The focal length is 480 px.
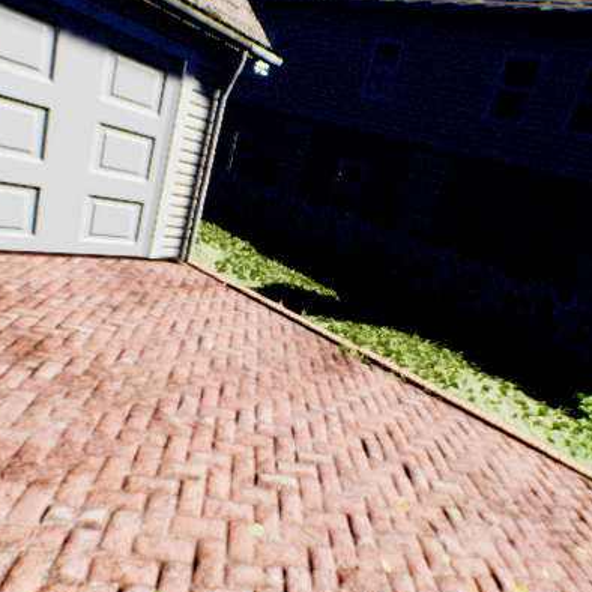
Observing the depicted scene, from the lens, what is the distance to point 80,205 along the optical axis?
21.6 feet

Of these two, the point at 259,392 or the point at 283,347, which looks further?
the point at 283,347

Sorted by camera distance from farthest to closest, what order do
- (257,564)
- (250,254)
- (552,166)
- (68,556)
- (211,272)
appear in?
(552,166)
(250,254)
(211,272)
(257,564)
(68,556)

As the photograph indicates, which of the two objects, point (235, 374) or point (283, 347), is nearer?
point (235, 374)

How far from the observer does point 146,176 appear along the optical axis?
7.18 m

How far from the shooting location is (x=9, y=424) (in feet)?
10.5

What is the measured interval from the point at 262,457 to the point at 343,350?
9.51 ft

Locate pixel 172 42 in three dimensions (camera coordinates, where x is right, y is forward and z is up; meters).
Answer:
(-1.64, 6.71, 3.35)

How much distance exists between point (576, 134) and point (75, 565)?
13.0 m

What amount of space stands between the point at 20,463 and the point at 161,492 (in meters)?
0.85

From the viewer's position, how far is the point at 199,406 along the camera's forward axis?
160 inches

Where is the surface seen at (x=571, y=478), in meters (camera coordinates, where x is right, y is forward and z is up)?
(2.85, 4.76, -1.90)

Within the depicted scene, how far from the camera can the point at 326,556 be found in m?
2.83

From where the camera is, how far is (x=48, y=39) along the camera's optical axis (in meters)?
5.68

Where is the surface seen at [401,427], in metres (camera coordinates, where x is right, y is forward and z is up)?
(1.08, 4.77, -1.35)

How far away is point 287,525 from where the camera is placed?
3001mm

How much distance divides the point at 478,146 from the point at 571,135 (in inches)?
86.8

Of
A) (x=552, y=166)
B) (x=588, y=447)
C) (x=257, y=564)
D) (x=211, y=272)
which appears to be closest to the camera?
(x=257, y=564)

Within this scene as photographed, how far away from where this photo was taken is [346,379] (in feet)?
18.1

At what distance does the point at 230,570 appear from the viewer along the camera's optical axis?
8.37 feet

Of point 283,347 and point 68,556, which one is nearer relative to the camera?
point 68,556

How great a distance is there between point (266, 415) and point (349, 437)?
2.55 feet

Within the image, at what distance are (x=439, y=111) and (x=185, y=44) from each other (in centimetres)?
877
